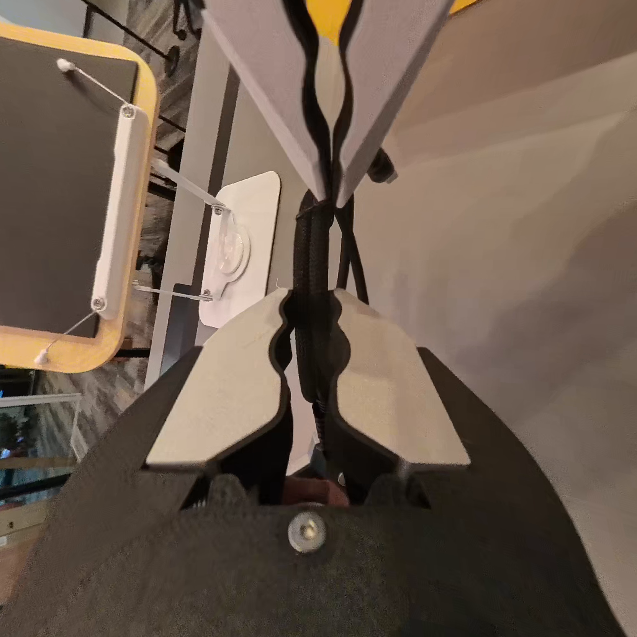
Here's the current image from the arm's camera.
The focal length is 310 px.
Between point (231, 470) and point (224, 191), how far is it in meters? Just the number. 0.510
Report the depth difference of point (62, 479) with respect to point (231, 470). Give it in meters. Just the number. 1.351
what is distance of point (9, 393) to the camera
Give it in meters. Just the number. 4.588
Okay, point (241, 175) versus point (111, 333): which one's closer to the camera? point (111, 333)
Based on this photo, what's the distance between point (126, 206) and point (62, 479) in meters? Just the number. 1.740
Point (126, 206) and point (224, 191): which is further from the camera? point (224, 191)
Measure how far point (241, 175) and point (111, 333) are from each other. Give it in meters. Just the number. 0.302
